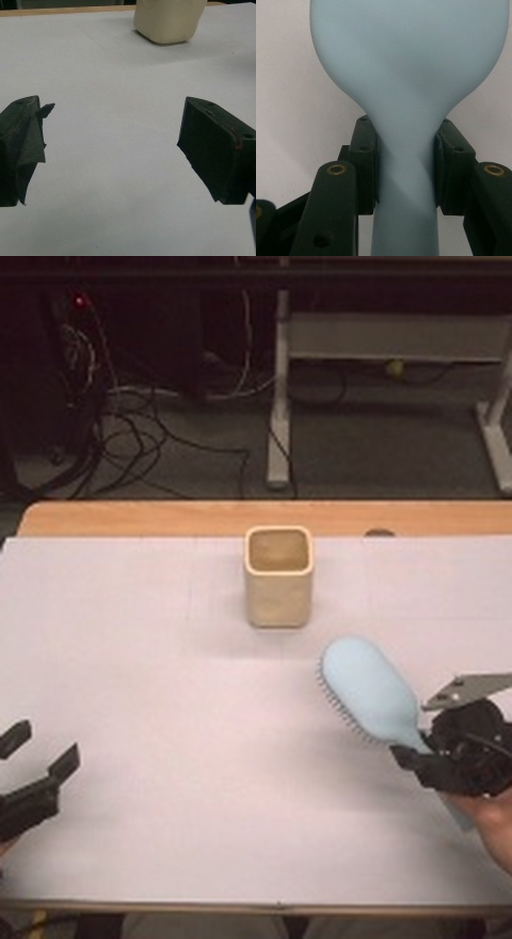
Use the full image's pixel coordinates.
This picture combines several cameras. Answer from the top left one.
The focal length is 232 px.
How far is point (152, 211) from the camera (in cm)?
14.9
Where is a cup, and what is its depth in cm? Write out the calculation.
Position in the image: (169, 19)
Opposite edges: (133, 22), (197, 22)
Size in pixels = 197 - 133 = 64 px
Real size ≈ 9.5 cm
Distance = focal length · real size / size in pixels = 232 · 9.5 / 64 = 34.4 cm
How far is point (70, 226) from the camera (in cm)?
13.7
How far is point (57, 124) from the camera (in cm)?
20.0
